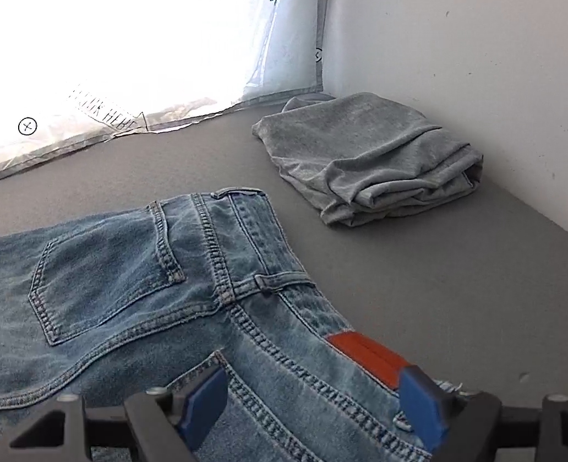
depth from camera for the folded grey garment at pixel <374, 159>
~46.2 cm.
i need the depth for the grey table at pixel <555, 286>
~35.8 cm.
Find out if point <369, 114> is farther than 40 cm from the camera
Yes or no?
Yes.
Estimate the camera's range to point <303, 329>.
~27.6 cm.
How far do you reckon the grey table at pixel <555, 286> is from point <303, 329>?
~27.9 cm.
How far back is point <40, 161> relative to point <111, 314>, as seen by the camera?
~22.3 cm.
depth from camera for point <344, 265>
~36.9 cm.
